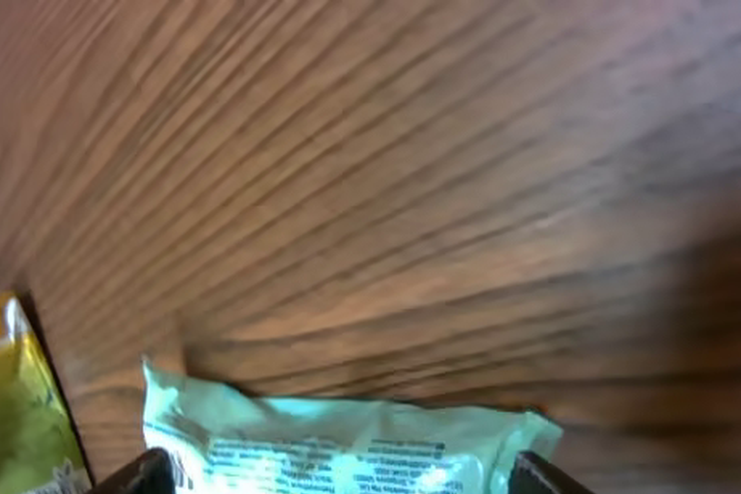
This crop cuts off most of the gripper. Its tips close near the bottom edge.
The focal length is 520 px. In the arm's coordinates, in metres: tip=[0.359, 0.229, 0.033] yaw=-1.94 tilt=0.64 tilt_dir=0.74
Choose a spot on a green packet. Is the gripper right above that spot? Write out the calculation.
Green packet: pixel (0, 465)
Going straight down, the gripper lands at: (397, 432)
Error right in the picture: about -0.176 m
Error up in the picture: about -0.057 m
Picture right, in the arm's axes = (cos(yaw), sin(yaw)) = (cos(-1.94), sin(-1.94)) = (-0.361, -0.933)
Picture up, in the arm's axes = (-sin(yaw), cos(yaw)) = (0.933, -0.361)
Move = error right * picture right + error up * picture up = -0.176 * (-0.361, -0.933) + (-0.057) * (0.933, -0.361) = (0.010, 0.185) m
Target = tip + move = (0.359, 0.229) + (0.010, 0.185) = (0.369, 0.414) m
Length of the move = sqrt(0.010^2 + 0.185^2) = 0.185 m
Lined up (within 0.02 m)? 0.185 >= 0.02, so no
